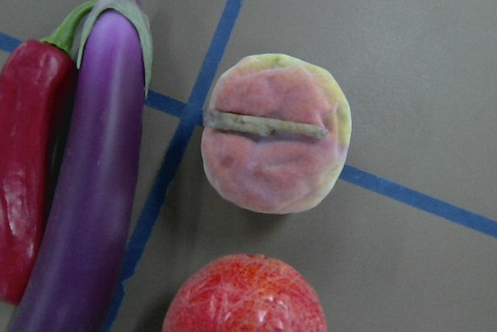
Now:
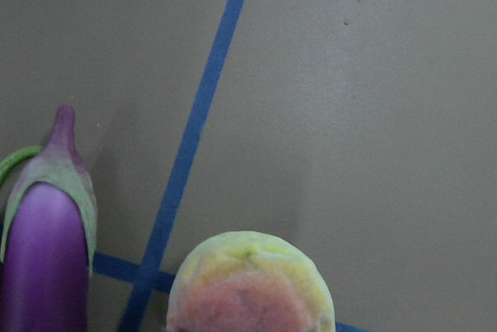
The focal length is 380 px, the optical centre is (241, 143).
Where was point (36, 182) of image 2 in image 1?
[106, 9]
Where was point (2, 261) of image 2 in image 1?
[78, 68]
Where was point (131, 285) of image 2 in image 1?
[178, 119]
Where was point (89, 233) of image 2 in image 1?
[146, 58]
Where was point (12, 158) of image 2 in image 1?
[87, 5]
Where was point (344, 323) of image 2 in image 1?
[365, 171]
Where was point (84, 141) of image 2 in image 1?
[143, 2]
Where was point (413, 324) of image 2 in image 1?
[432, 178]
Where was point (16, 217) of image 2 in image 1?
[90, 35]
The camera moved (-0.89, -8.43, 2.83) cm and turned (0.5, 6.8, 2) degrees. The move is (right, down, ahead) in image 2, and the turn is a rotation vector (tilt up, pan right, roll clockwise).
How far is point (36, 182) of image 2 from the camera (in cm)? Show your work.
Same point in image 1: (106, 9)
Lens distortion: small
Corrected for the turn = (106, 9) rotated by (-0.5, -6.8, -2) degrees = (48, 12)
Disparity in y = 12 - 182 = -170 px
Pixels from centre = 12 - 143 = -131 px
Depth = (focal length · move down - pixels from centre · move ahead) / disparity = (380 · (-8.43) - (-131) · 2.83) / (-170) = (-3203.4 - (-370.73)) / (-170) = -2832.67 / (-170) = 16.7 cm
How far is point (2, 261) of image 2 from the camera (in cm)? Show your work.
Same point in image 1: (78, 68)
Lens distortion: small
Corrected for the turn = (78, 68) rotated by (-0.5, -6.8, -2) degrees = (19, 74)
Disparity in y = 74 - 261 = -187 px
Pixels from centre = 74 - 143 = -69 px
Depth = (focal length · move down - pixels from centre · move ahead) / disparity = (380 · (-8.43) - (-69) · 2.83) / (-187) = (-3203.4 - (-195.27)) / (-187) = -3008.13 / (-187) = 16.1 cm
